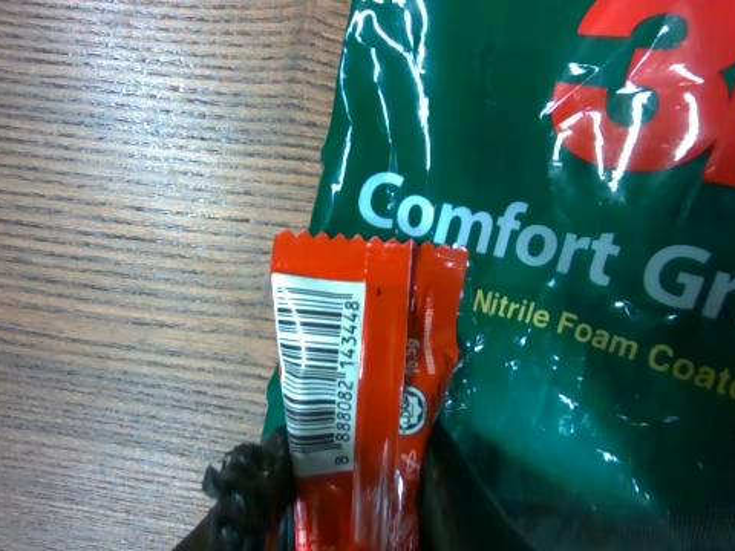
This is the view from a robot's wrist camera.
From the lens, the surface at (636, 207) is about 7.5cm away.
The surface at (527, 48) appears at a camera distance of 7.7cm.
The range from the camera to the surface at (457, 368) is 8.6cm.
